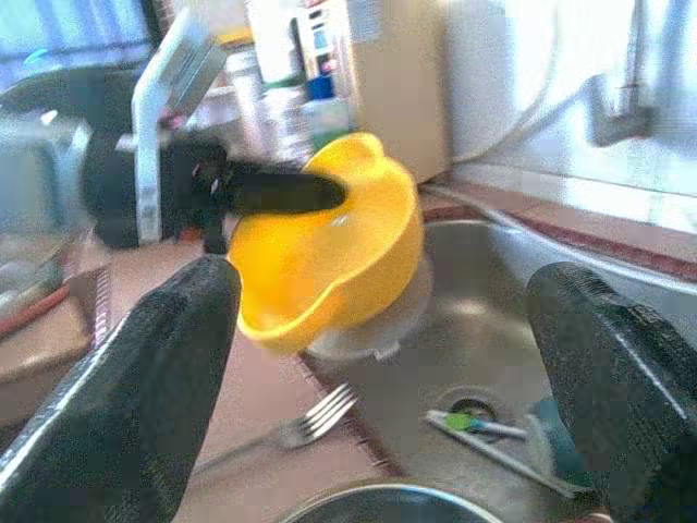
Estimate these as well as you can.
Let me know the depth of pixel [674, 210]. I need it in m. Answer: 0.441 m
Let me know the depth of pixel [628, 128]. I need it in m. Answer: 0.420 m
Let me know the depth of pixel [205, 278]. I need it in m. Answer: 0.084 m
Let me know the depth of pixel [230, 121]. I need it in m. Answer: 0.860 m
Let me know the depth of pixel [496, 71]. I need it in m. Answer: 0.581 m
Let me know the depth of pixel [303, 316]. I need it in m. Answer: 0.195 m
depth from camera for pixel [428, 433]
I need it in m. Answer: 0.466 m
